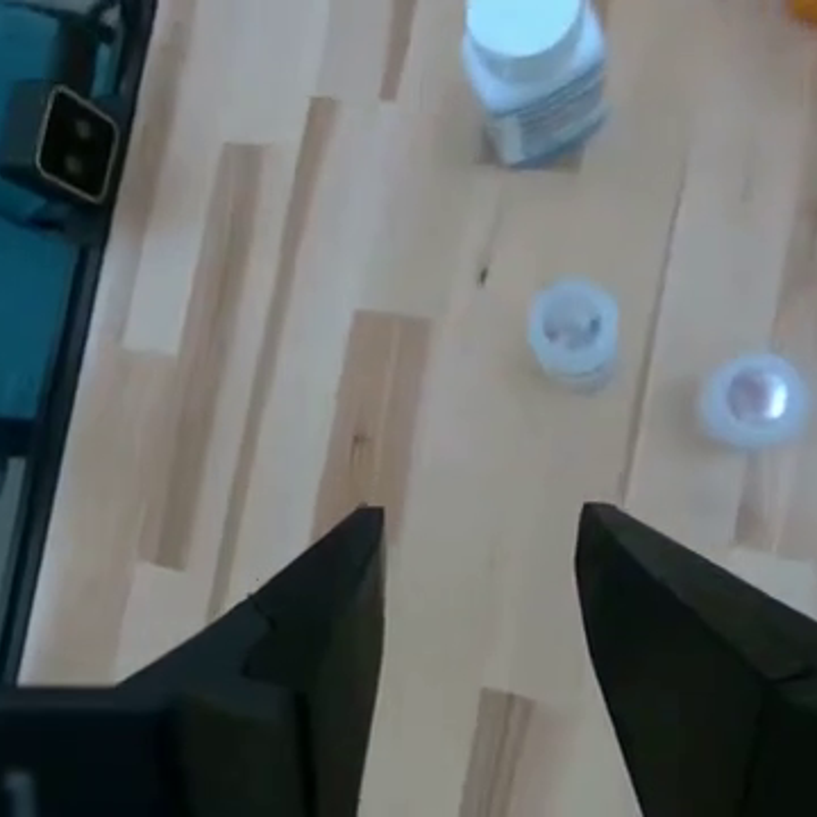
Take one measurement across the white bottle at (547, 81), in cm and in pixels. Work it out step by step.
Actual size ≈ 5.1 cm
Opposite edges: (473, 84), (605, 79)
Size in the image = √((605 - 473)² + (84 - 79)²) = 132 px
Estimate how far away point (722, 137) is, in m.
0.30
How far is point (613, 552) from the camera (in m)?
0.09
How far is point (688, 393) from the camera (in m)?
0.30
